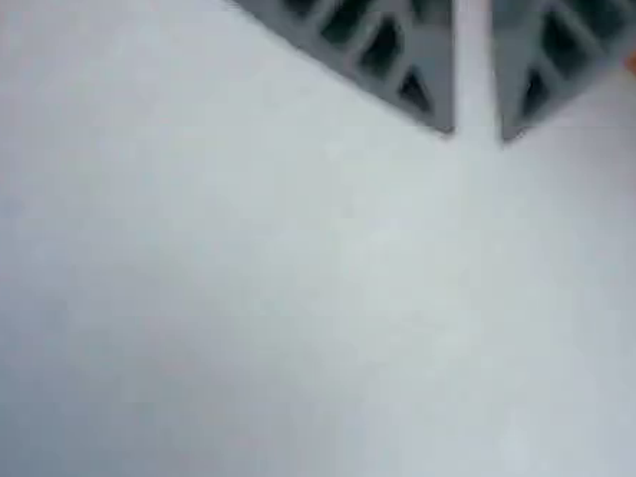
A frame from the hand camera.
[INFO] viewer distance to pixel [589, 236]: 185 mm
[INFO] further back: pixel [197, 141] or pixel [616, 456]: pixel [197, 141]
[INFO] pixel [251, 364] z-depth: 167 mm
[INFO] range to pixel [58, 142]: 187 mm
